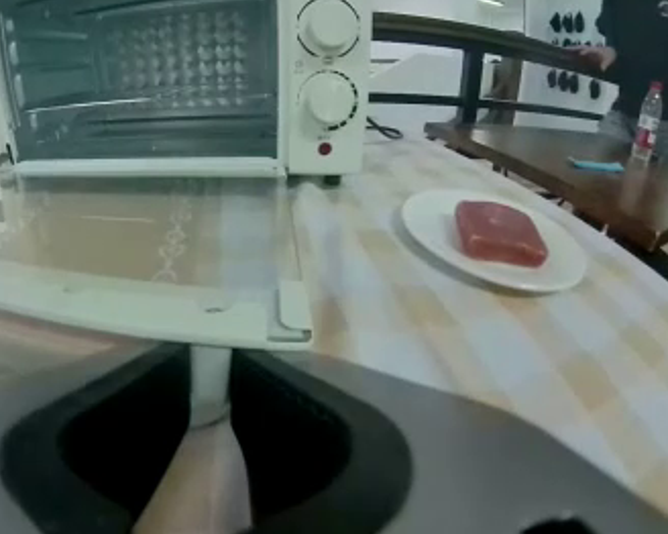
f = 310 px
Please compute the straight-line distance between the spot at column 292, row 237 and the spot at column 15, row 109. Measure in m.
0.361 meters.
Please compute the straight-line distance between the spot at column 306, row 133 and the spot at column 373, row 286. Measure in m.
0.151 meters.
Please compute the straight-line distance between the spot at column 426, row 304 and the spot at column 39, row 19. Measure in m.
0.494 meters.
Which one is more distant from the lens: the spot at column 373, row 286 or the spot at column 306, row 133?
The spot at column 306, row 133.
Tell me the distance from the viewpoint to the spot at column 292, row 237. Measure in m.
0.232 meters.
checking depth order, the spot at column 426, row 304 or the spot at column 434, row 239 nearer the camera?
The spot at column 426, row 304.
